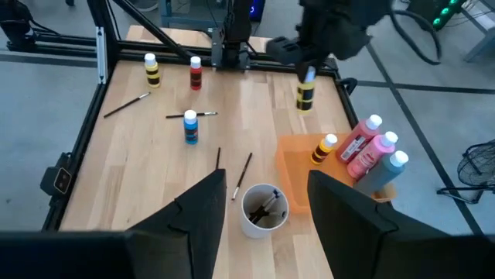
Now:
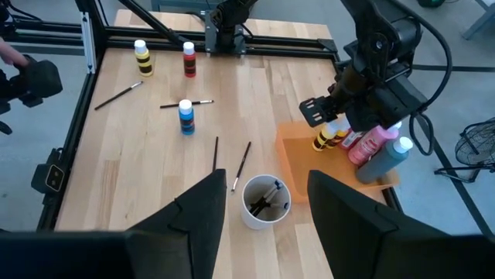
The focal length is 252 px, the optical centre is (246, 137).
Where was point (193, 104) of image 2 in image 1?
[198, 115]
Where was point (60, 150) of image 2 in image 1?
[69, 155]
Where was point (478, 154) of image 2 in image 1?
[480, 175]
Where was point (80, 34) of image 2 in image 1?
[94, 47]
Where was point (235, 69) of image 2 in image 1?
[239, 83]
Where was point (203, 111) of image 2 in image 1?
[207, 122]
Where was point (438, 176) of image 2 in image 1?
[441, 196]
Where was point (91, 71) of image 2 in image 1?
[102, 81]
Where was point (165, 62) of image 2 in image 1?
[172, 75]
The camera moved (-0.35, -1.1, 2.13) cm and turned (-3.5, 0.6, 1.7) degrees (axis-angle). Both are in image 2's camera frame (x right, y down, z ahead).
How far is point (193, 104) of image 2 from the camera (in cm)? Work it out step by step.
Match in image 1: (198, 115)
Lens distortion: small
With the camera's turn undone = (198, 115) rotated by (3.5, -0.6, -1.7) degrees = (194, 101)
Shift in y = 101 - 104 = -3 px, too small to triangulate
Estimated depth: about 67.2 cm
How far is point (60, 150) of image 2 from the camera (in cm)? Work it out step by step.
Match in image 1: (69, 155)
Lens distortion: small
With the camera's turn undone = (69, 155) rotated by (3.5, -0.6, -1.7) degrees = (66, 145)
Shift in x = 66 - 60 = 6 px, too small to triangulate
Estimated depth: about 53.5 cm
